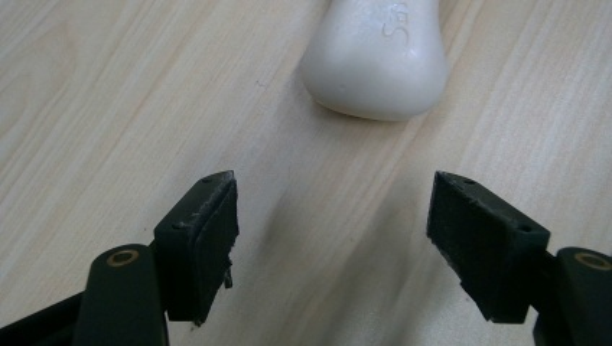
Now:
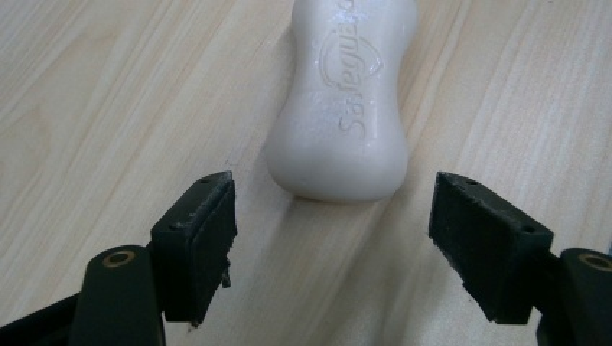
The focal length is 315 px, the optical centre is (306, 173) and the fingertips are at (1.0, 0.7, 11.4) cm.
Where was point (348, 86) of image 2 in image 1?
out of view
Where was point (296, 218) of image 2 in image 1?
[326, 136]
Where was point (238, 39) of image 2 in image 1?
out of view
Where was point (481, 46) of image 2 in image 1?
out of view
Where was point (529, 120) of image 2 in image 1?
[562, 64]
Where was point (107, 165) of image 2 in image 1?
[135, 81]
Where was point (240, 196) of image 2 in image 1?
[269, 116]
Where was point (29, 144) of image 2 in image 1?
[56, 59]
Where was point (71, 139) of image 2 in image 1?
[99, 54]
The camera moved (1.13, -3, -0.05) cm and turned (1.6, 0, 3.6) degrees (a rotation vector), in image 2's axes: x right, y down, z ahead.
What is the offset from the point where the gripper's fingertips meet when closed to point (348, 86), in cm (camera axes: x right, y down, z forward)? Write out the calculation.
Same point in image 1: out of view, so can't triangulate
Estimated depth ≈ 10.9 cm
Right of the camera = (x - centre x) · depth / focal length = (348 - 306) · 10.9 / 315 = 1.5 cm
Down from the camera = (y - centre y) · depth / focal length = (86 - 173) · 10.9 / 315 = -3.0 cm
From the fingertips = (right, down, depth) - fingertips = (1.5, -3.0, 10.9) - (1.0, 0.7, 11.4) = (0.5, -3.7, -0.5) cm
Is that point where the fingertips would close? no
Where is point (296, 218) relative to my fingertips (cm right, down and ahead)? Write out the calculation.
Same point in image 1: (326, 136)
Lens distortion: small
Corrected for the turn = (326, 136) rotated by (-1.6, 0, -3.6) degrees = (324, 144)
Disparity in y = 144 - 218 = -74 px
Pixels from centre = 144 - 173 = -29 px
Depth = (focal length · move down - pixels from centre · move ahead) / disparity = (315 · (-3) - (-29) · (-0.05)) / (-74) = (-945 - 1.45) / (-74) = -946.45 / (-74) = 12.8 cm
Right of the camera = (x - centre x) · depth / focal length = (296 - 306) · 12.8 / 315 = -0.4 cm
Down from the camera = (y - centre y) · depth / focal length = (218 - 173) · 12.8 / 315 = 1.8 cm
From the fingertips = (right, down, depth) - fingertips = (-0.4, 1.8, 12.8) - (1.0, 0.7, 11.4) = (-1.4, 1.1, 1.4) cm
Is that point where the fingertips would close? maybe
